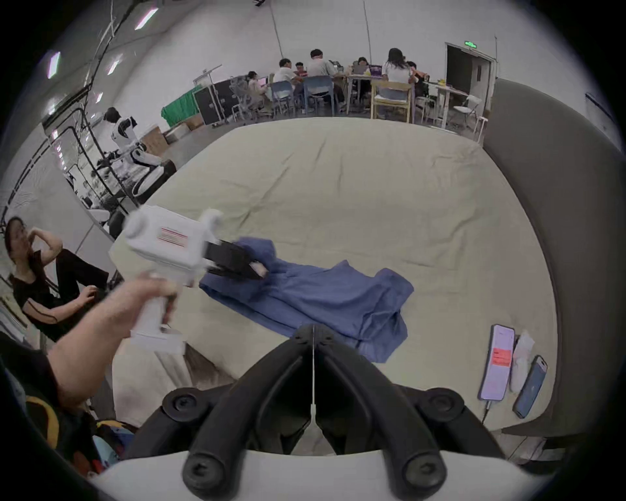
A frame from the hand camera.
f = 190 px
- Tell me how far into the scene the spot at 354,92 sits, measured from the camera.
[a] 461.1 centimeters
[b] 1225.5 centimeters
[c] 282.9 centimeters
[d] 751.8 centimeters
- c
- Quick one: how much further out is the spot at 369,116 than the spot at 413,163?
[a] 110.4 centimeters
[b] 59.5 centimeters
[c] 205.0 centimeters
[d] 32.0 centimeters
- c
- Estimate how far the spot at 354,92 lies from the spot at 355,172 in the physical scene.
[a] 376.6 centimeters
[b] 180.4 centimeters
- a
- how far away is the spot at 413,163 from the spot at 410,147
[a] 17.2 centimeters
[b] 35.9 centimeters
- a
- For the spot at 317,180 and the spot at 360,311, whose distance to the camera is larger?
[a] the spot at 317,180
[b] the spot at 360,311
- a
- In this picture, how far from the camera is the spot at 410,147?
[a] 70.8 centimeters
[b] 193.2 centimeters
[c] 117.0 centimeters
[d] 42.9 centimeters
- a
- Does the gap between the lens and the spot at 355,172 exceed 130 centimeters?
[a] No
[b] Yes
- a
